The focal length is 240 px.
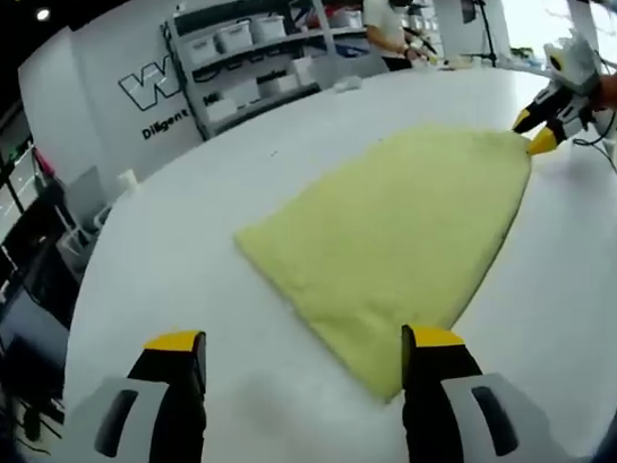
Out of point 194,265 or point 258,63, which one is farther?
point 258,63

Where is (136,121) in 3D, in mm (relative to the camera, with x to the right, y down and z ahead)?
(-1739, -1077, 1773)

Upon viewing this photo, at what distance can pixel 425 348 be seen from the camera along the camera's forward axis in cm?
8.3

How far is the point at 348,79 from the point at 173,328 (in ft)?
3.585

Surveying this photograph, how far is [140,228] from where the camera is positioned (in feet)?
1.289

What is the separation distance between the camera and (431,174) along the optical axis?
9.72 inches

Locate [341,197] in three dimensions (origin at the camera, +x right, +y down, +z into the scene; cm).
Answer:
(3.6, -3.7, 26.0)

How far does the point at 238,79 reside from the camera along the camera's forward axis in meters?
2.206

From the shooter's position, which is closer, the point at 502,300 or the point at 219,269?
the point at 502,300

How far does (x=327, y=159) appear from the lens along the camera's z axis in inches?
14.20

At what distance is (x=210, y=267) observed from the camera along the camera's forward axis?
0.238 m

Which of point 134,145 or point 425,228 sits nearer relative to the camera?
point 425,228

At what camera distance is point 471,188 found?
0.211 meters

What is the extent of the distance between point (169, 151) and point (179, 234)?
2343 mm

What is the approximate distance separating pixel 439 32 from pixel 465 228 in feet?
17.688

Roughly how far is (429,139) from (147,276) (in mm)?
445

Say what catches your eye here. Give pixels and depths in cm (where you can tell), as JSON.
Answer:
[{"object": "person", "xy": [390, 10]}, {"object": "pale yellow garment", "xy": [395, 226], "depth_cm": 20.4}, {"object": "round white table", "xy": [169, 255], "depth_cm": 28.2}]

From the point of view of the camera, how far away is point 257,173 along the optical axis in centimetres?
40.0
